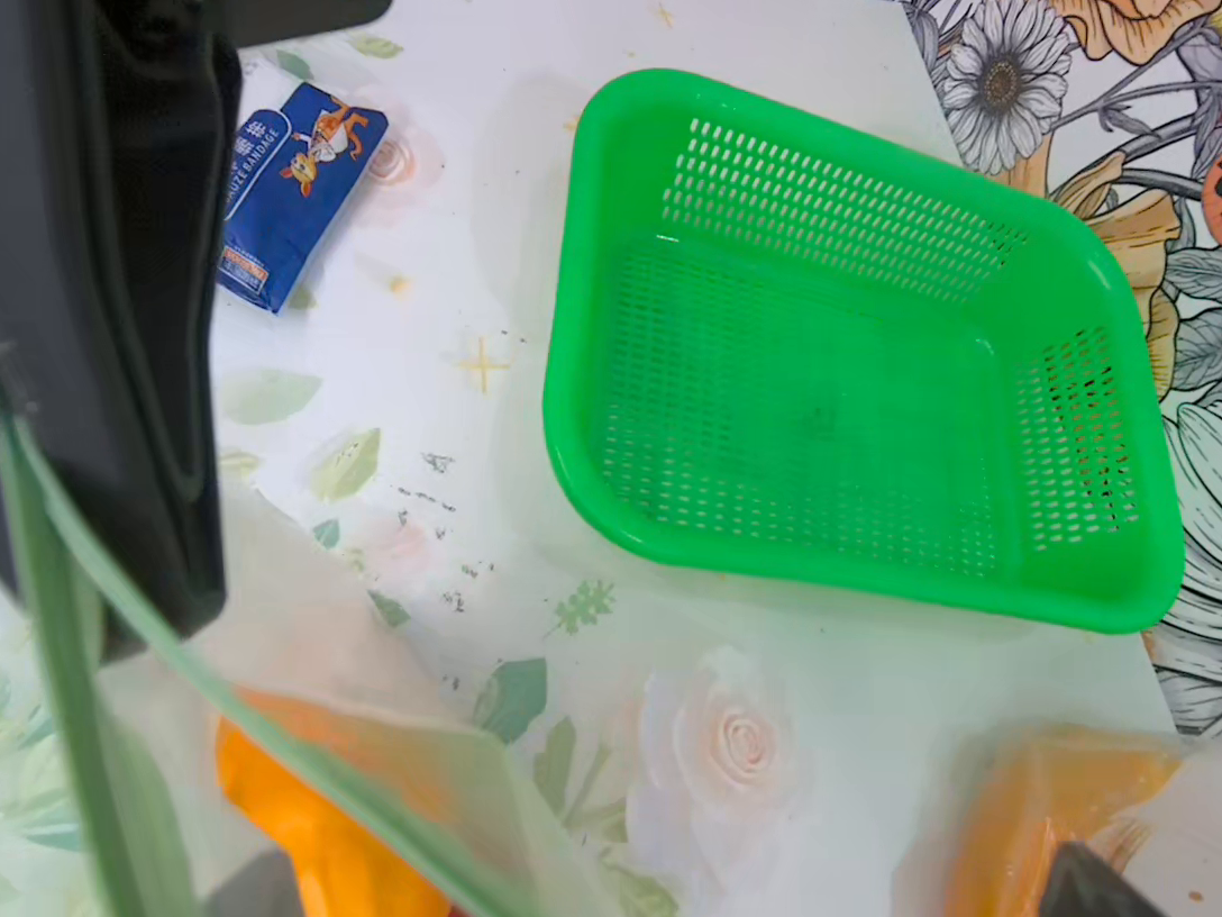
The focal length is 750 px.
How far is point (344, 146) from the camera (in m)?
0.41
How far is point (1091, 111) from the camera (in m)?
0.51
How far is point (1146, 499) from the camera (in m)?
0.43
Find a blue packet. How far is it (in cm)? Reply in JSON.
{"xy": [303, 148], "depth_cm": 39.3}
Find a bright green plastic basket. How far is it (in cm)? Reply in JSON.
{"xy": [850, 378], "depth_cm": 50.4}
